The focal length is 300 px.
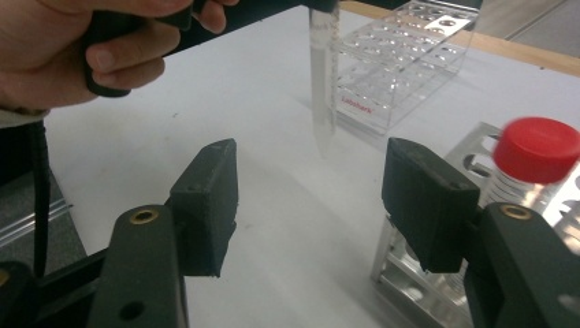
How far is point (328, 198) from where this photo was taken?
0.246m

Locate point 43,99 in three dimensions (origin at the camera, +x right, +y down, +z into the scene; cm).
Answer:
(-13.6, -3.6, 16.3)

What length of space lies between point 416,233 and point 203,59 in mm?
423

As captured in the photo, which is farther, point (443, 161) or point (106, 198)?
point (106, 198)

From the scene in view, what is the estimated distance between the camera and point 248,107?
34.4 centimetres

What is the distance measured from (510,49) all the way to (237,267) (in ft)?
1.610

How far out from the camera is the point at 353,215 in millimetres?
233

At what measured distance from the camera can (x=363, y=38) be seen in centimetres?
29.3

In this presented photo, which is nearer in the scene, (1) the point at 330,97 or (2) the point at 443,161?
(2) the point at 443,161

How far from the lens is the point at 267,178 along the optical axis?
26.6cm

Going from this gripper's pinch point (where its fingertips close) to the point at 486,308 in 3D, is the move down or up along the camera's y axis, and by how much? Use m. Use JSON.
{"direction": "down", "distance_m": 0.026}

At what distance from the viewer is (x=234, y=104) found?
349 mm

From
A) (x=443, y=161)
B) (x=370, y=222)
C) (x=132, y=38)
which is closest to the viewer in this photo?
(x=443, y=161)

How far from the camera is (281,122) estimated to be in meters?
0.320

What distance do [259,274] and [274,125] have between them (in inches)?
6.43

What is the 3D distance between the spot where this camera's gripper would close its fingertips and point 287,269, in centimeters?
11.6

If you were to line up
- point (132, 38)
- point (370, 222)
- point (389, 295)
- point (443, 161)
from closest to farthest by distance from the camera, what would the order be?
point (443, 161), point (132, 38), point (389, 295), point (370, 222)

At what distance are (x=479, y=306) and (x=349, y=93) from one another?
0.257 meters

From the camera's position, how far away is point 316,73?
0.174m

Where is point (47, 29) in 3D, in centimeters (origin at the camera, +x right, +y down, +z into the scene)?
(-11.1, -6.2, 13.5)

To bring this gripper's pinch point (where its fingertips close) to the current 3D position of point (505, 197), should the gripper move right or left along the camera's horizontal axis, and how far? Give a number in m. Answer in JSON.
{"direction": "right", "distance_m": 0.065}

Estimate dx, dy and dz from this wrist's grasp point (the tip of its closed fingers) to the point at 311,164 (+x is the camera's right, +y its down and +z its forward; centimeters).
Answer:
(1.1, -0.6, 16.2)

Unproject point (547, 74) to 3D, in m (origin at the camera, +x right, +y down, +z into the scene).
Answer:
(0.304, -0.105, 0.347)

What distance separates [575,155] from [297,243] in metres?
0.167

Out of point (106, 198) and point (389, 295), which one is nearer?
point (389, 295)

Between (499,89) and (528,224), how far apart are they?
1.114 feet

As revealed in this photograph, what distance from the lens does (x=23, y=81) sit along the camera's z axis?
153 mm
